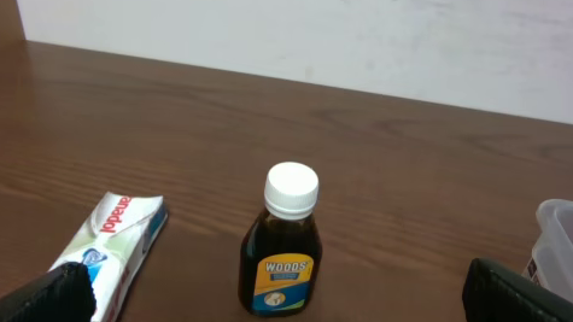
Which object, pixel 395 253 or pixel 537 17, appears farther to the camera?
pixel 537 17

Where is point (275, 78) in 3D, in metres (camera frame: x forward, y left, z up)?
(0.612, 0.018, 0.129)

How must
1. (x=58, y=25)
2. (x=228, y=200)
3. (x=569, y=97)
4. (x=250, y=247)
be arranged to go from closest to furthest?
(x=250, y=247) < (x=228, y=200) < (x=569, y=97) < (x=58, y=25)

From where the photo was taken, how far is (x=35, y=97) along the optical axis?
485 millimetres

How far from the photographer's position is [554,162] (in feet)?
1.614

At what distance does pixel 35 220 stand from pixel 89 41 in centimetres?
41.1

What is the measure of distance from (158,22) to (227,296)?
1.522 ft

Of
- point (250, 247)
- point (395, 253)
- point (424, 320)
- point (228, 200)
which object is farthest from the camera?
point (228, 200)

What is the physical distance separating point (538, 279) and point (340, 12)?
16.33 inches

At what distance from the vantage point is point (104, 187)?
36.1cm

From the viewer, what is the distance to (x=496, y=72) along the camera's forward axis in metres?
0.559

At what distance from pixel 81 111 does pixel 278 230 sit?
0.360 meters

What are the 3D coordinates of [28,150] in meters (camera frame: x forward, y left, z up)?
(0.394, 0.269, 0.011)

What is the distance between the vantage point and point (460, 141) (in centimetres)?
50.9

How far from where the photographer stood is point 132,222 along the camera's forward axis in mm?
290

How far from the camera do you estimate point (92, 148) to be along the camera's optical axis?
409mm

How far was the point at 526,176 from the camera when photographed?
459 mm

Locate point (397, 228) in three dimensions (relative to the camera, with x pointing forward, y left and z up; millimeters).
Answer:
(362, -100, -61)

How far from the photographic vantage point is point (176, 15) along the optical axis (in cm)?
57.9

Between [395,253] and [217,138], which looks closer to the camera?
[395,253]

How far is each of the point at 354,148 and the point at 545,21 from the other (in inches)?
12.29

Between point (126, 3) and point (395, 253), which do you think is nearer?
point (395, 253)

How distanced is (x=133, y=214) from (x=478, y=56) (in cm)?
49.6
